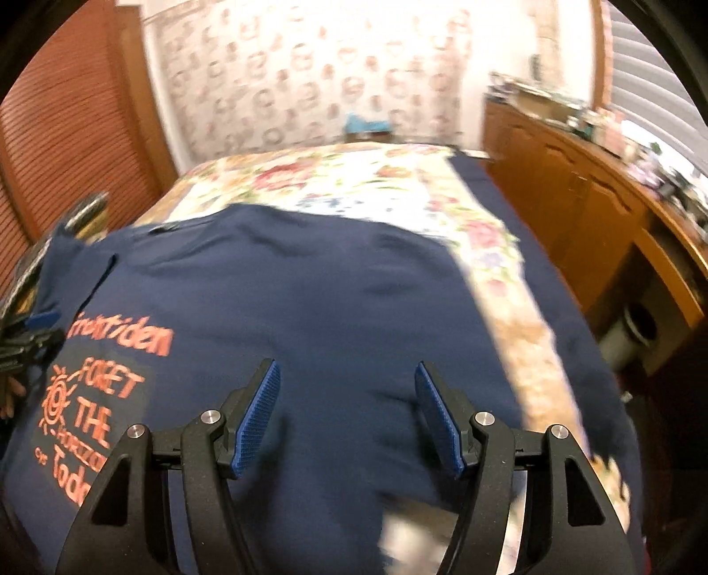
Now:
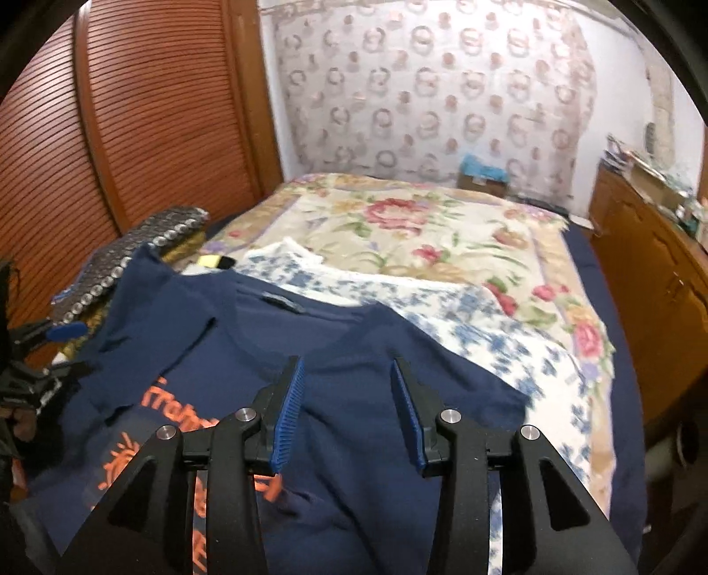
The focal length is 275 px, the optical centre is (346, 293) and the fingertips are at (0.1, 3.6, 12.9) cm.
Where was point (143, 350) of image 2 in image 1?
[68, 306]
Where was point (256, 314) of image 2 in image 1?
[146, 242]
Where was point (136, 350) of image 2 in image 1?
[63, 307]
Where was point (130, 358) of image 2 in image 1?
[58, 312]
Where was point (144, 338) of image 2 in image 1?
[69, 297]
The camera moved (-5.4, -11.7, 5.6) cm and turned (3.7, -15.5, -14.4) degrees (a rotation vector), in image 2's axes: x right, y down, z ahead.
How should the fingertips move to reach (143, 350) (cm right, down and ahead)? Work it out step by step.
In image 1: (68, 306)
Lens distortion: too large to triangulate
Depth ≈ 23.9 cm
Right of the camera ≈ -22.8 cm
Down from the camera ≈ 6.5 cm
Offset = (right, down, depth) - fingertips = (-22.8, 6.5, 23.9) - (0.1, 3.6, 12.9) = (-22.9, 2.9, 11.0) cm
Would the fingertips close on that exact spot? no
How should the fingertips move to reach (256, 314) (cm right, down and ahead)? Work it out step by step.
In image 1: (146, 242)
Lens distortion: too large to triangulate
Depth ≈ 27.9 cm
Right of the camera ≈ -9.6 cm
Down from the camera ≈ 2.2 cm
Offset = (right, down, depth) - fingertips = (-9.6, 2.2, 27.9) - (0.1, 3.6, 12.9) = (-9.7, -1.4, 15.0) cm
Would the fingertips close on that exact spot? no
